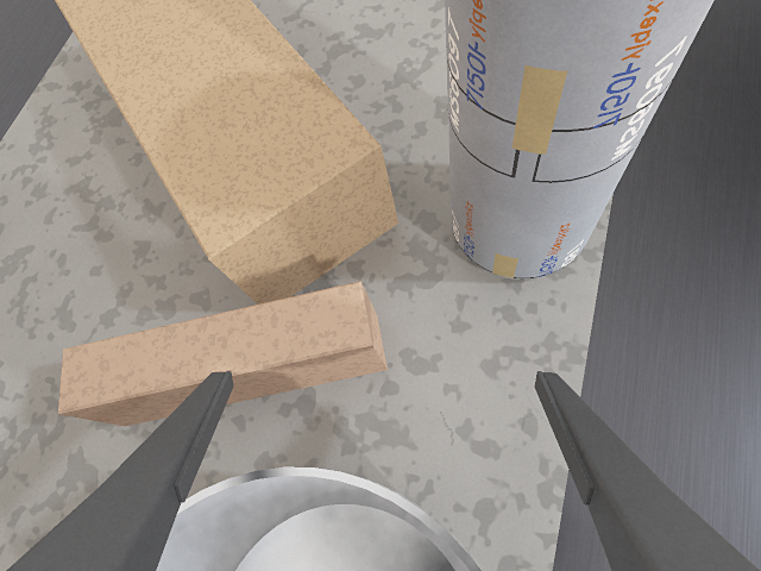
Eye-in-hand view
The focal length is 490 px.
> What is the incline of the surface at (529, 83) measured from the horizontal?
90°
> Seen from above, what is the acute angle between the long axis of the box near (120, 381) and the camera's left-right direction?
10°
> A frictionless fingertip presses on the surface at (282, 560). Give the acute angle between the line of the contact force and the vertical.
0°
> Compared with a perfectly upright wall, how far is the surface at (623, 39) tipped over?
0°
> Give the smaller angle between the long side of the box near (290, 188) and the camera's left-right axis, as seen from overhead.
56°
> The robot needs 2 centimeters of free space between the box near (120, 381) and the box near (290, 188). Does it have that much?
No
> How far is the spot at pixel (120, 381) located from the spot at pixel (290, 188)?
8 centimeters
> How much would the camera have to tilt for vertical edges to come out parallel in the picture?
66°
